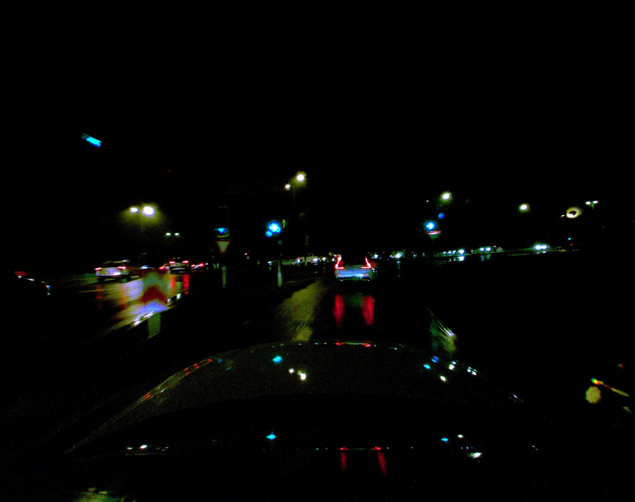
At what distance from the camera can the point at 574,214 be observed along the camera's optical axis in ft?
67.1

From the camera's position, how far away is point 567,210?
2093cm

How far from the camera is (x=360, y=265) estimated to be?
10038 millimetres

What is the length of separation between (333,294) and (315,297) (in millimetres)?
871

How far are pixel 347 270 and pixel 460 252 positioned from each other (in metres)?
43.4

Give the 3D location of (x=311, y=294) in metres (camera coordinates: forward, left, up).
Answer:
(8.72, 0.39, -1.62)

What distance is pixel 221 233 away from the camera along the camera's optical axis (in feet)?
103

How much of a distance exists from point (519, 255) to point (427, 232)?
16419mm

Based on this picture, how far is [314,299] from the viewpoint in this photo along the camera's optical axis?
311 inches

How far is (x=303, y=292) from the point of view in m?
9.13

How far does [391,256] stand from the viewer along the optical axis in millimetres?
36728

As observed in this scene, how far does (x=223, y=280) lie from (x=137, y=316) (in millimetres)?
8787

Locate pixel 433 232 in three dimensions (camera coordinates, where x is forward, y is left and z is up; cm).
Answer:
(1209, -568, 87)

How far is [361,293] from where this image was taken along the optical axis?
344 inches

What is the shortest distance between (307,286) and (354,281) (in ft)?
7.27

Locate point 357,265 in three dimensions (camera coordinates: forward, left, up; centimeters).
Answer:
(1005, -151, -65)

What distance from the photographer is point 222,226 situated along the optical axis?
103ft
